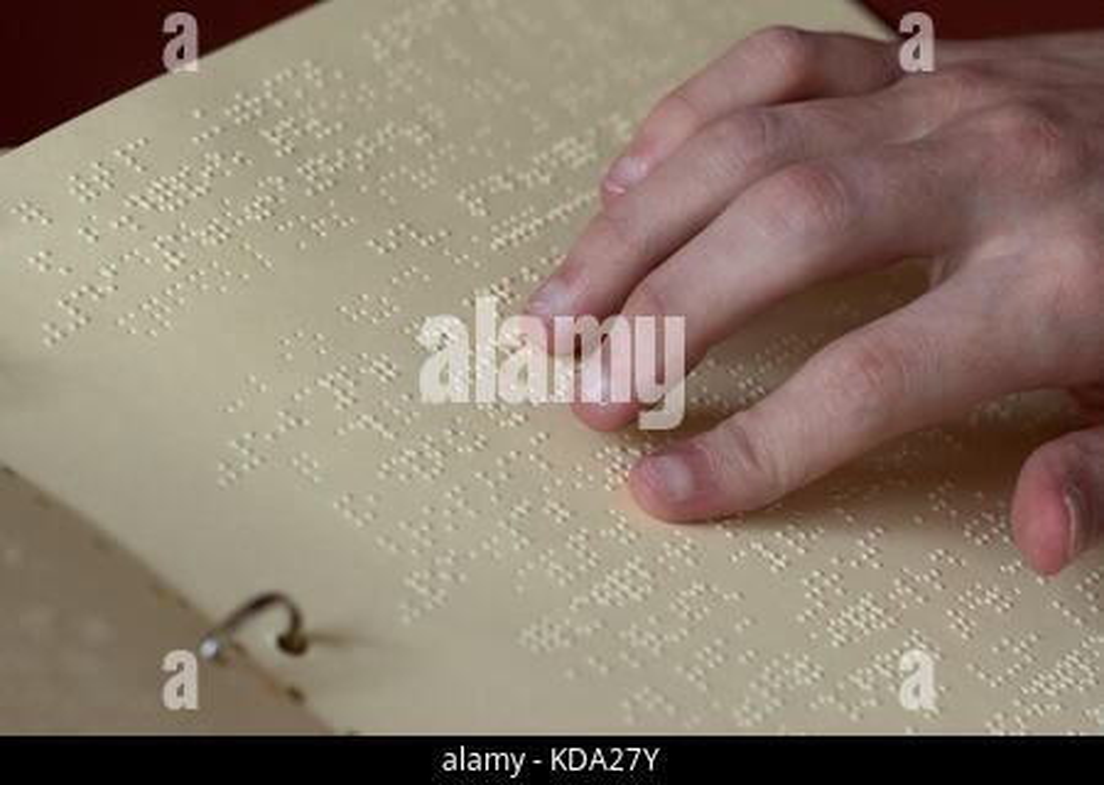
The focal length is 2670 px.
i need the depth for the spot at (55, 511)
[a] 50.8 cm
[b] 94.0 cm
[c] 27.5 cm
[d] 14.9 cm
[a]
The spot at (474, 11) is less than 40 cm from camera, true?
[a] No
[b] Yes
[a]
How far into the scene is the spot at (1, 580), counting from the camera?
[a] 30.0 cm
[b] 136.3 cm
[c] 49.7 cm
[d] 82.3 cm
[c]
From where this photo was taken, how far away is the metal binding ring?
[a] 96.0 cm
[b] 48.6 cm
[b]
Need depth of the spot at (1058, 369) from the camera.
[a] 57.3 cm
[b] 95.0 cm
[a]
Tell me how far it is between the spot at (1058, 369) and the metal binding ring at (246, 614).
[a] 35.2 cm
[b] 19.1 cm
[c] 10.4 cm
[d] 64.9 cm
[b]
